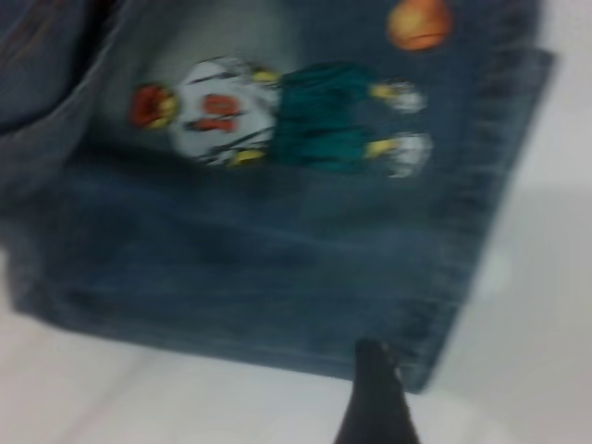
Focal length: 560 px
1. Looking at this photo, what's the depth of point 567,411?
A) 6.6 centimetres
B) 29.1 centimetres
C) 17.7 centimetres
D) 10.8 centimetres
B) 29.1 centimetres
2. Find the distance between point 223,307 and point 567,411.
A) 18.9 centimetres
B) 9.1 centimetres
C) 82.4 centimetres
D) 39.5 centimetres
A) 18.9 centimetres
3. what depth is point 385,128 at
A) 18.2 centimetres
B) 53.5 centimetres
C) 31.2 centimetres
C) 31.2 centimetres
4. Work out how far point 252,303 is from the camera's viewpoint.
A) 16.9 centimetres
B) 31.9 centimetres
B) 31.9 centimetres
